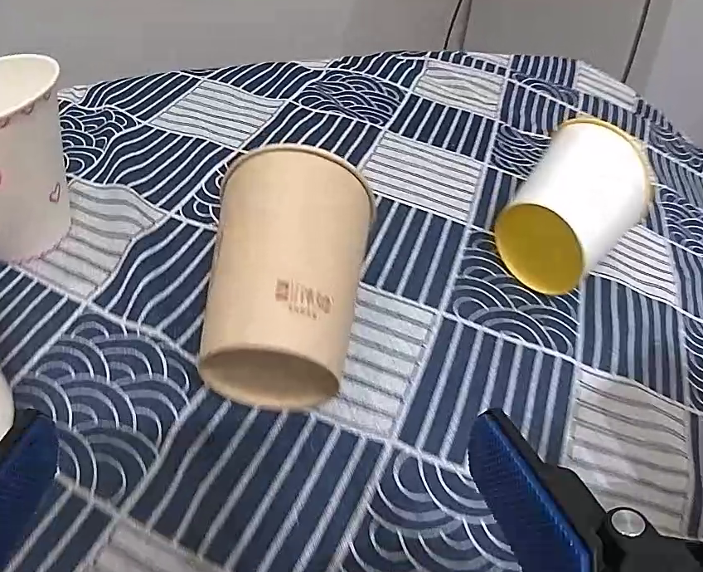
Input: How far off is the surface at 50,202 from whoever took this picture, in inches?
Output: 8.2
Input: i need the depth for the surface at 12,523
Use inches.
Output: 2.9
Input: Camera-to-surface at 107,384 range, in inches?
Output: 7.3
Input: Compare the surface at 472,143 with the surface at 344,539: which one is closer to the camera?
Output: surface at 344,539
